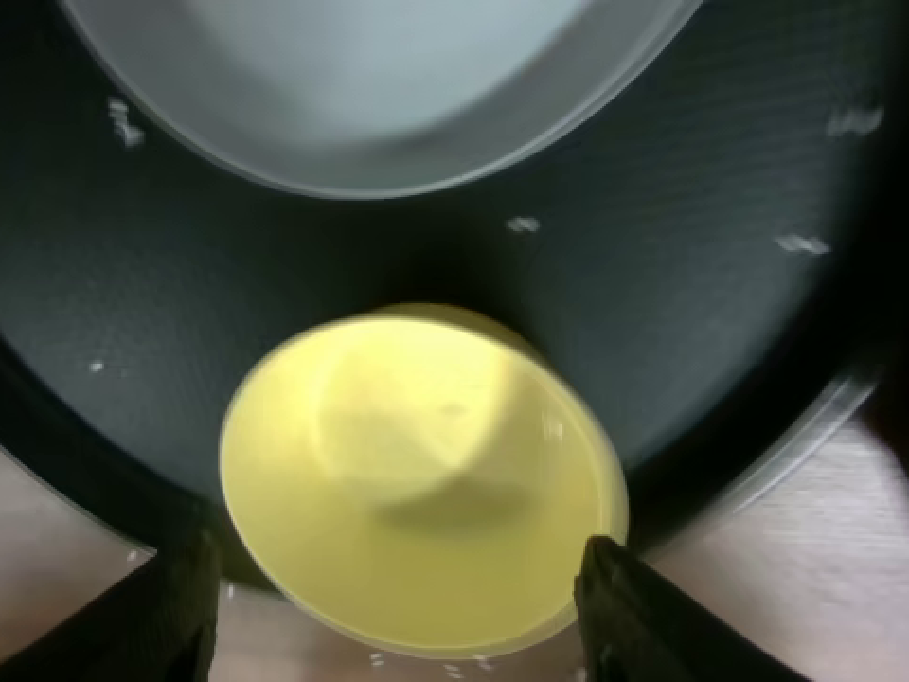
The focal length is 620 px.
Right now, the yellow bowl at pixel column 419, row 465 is 0.135 meters from the gripper tips.
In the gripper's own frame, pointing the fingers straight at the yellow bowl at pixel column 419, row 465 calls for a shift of 0.009 meters right and 0.067 meters down.
